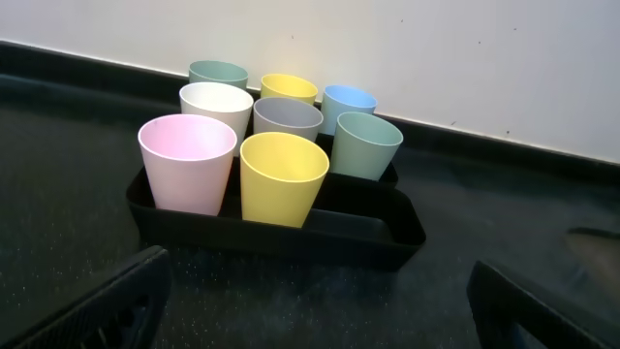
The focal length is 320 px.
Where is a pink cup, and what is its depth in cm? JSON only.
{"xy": [188, 142], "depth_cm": 29.0}
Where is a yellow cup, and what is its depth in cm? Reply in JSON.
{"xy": [285, 161], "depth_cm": 30.5}
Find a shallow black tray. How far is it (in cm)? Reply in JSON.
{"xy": [352, 216], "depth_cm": 35.7}
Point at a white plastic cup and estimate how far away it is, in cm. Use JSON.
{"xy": [218, 101], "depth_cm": 37.3}
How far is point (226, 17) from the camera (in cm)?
45.6
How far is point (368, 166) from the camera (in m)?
0.354
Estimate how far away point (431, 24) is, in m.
0.461
